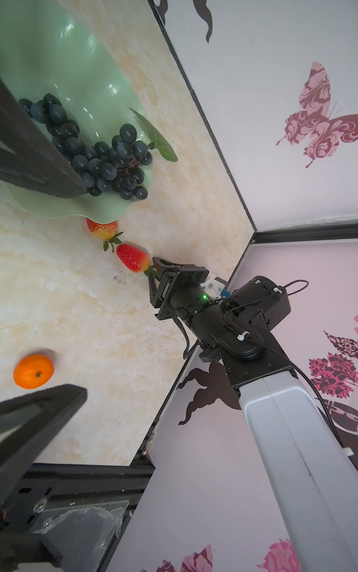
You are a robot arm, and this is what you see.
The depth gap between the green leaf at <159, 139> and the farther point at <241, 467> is 124 mm.
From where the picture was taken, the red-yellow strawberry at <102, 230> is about 302 mm away.
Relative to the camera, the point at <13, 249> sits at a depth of 259 mm.
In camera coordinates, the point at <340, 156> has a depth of 465 mm.
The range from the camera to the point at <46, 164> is 75 mm.
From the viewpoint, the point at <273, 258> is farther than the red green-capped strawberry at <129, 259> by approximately 318 mm.
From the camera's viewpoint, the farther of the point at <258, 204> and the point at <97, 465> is the point at <258, 204>.
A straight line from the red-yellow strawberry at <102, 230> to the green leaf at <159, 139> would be 144 mm long.
